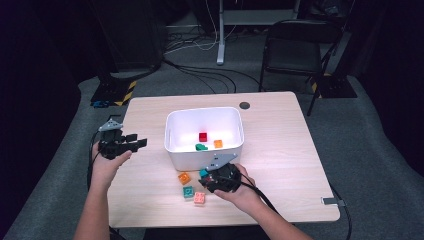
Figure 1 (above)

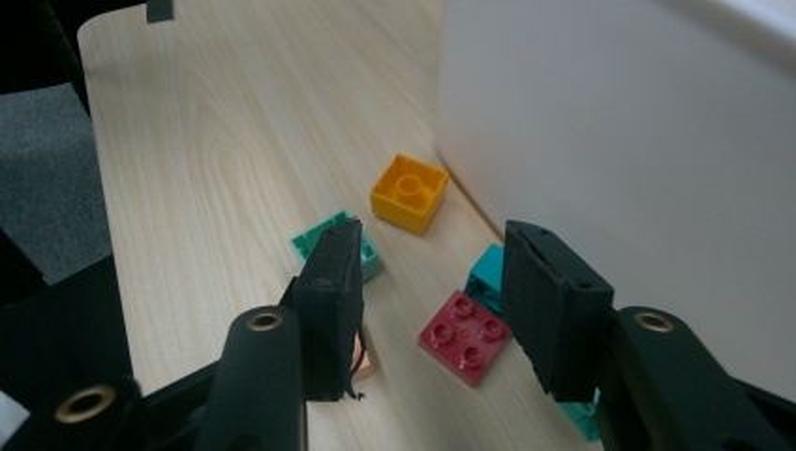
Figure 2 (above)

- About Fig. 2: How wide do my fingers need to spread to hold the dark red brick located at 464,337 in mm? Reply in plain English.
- Side to side, the width of the dark red brick located at 464,337 is about 32 millimetres.
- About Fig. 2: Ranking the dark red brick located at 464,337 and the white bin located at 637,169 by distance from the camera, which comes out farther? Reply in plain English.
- Seen from the camera, of the dark red brick located at 464,337 and the white bin located at 637,169 the further one is the dark red brick.
